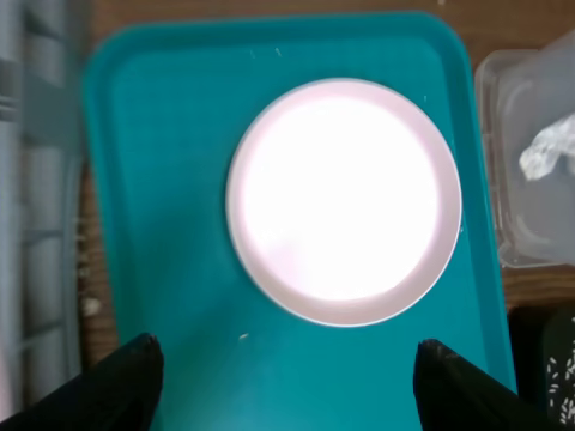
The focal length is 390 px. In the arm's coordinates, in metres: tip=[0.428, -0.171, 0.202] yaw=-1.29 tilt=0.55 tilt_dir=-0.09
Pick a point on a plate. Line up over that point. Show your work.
Plate: at (343, 200)
Going straight down, the gripper lands at: (229, 273)
Gap right in the picture ~ 0.086 m
Gap up in the picture ~ 0.057 m
Picture right, in the arm's axes = (cos(yaw), sin(yaw)) = (cos(-1.29), sin(-1.29)) = (0.277, -0.961)
Picture up, in the arm's axes = (-sin(yaw), cos(yaw)) = (0.961, 0.277)
Move = gap right * picture right + gap up * picture up = 0.086 * (0.277, -0.961) + 0.057 * (0.961, 0.277) = (0.079, -0.067) m
Goal = tip + move = (0.428, -0.171) + (0.079, -0.067) = (0.507, -0.238) m
Length of the move = sqrt(0.079**2 + (-0.067)**2) = 0.104 m
Lined up to begin with (within 0.02 m)? 0.104 >= 0.02, so no
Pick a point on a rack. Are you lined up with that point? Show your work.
Rack: at (42, 240)
Going straight down, the gripper lands at: (229, 273)
Gap right in the picture ~ -0.111 m
Gap up in the picture ~ 0.025 m
Picture right, in the arm's axes = (cos(yaw), sin(yaw)) = (cos(-1.29), sin(-1.29)) = (0.277, -0.961)
Picture up, in the arm's axes = (-sin(yaw), cos(yaw)) = (0.961, 0.277)
Move = gap right * picture right + gap up * picture up = -0.111 * (0.277, -0.961) + 0.025 * (0.961, 0.277) = (-0.007, 0.114) m
Goal = tip + move = (0.428, -0.171) + (-0.007, 0.114) = (0.421, -0.057) m
Length of the move = sqrt((-0.007)**2 + 0.114**2) = 0.114 m
Lined up (within 0.02 m)? 0.114 >= 0.02, so no
